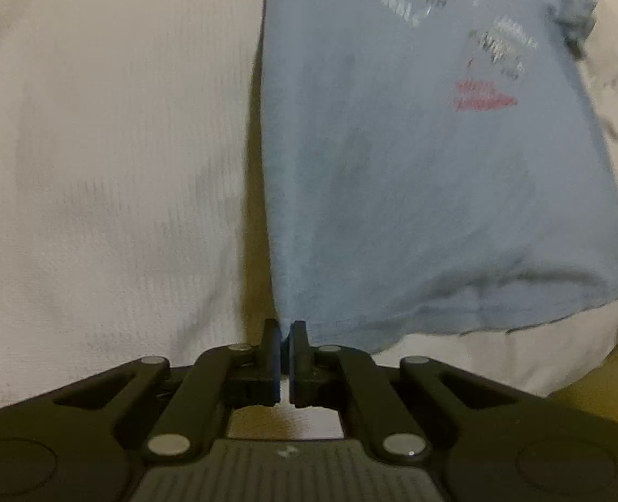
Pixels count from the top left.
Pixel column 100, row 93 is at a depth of 161 millimeters.
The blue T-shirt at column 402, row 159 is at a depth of 222 millimeters.
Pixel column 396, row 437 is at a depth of 64 millimeters.
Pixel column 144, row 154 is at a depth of 167 millimeters.
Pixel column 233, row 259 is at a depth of 179 millimeters.
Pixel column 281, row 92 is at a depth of 194 millimeters.
